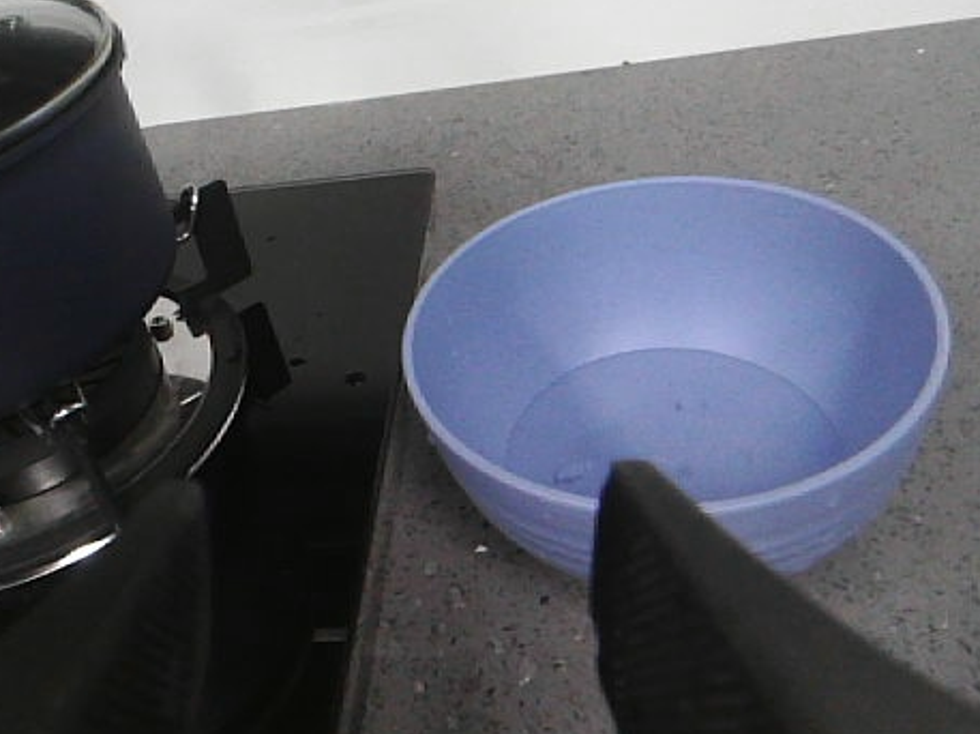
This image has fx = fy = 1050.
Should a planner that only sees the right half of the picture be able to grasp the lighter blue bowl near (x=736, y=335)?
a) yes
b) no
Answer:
a
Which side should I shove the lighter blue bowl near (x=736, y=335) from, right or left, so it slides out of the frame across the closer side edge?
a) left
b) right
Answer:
a
